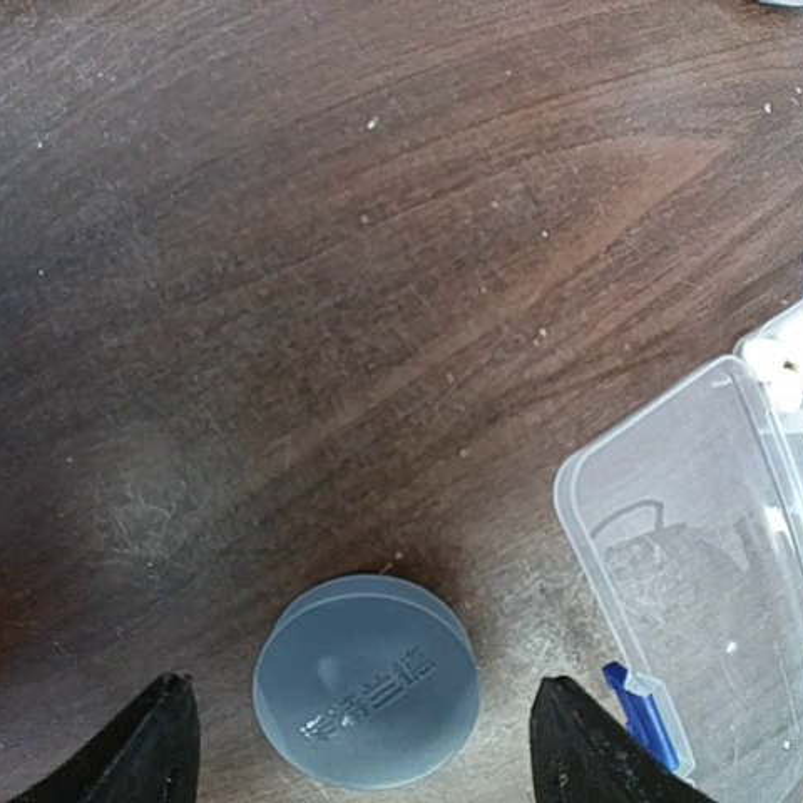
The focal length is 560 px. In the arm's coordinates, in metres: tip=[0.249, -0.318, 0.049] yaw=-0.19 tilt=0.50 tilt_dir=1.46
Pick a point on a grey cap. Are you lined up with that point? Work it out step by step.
Grey cap: at (368, 693)
Spot straight below the gripper: (369, 671)
Error right in the image: about -0.001 m
Error up in the image: about -0.005 m
Image right, in the arm's axes = (cos(yaw), sin(yaw)) = (cos(-0.19), sin(-0.19)) = (0.982, -0.189)
Image up, in the arm's axes = (-sin(yaw), cos(yaw)) = (0.189, 0.982)
Move = error right * image right + error up * image up = -0.001 * (0.982, -0.189) + (-0.005) * (0.189, 0.982) = (-0.002, -0.005) m
New position = tip + move = (0.249, -0.318) + (-0.002, -0.005) = (0.247, -0.323) m
Distance to move = sqrt((-0.002)^2 + (-0.005)^2) = 0.005 m
Lined up (within 0.02 m)? 0.005 < 0.02, so yes
